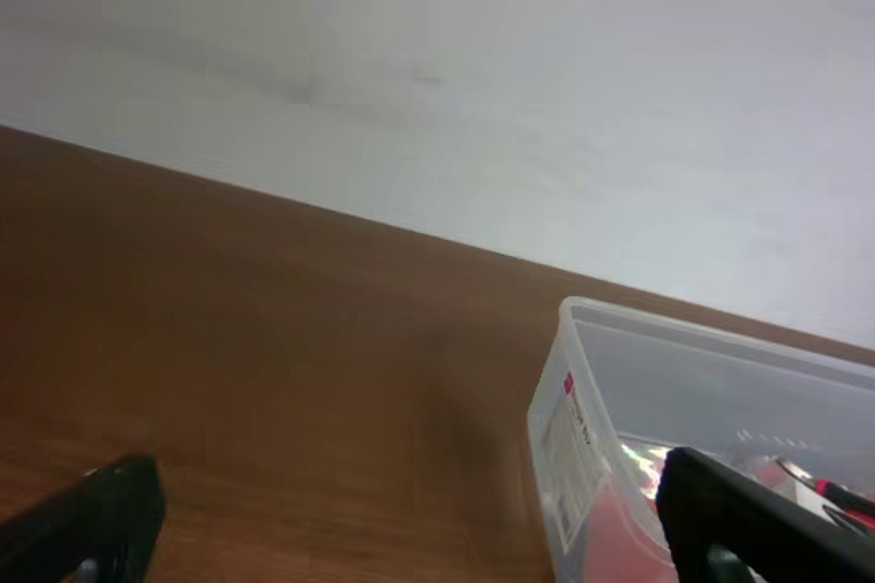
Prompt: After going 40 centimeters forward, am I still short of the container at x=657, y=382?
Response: no

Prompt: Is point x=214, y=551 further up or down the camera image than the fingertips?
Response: down

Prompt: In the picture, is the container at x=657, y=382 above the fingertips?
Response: yes

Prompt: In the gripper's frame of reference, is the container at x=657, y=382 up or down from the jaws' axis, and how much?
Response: 14.9 centimeters down

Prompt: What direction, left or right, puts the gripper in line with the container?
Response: right

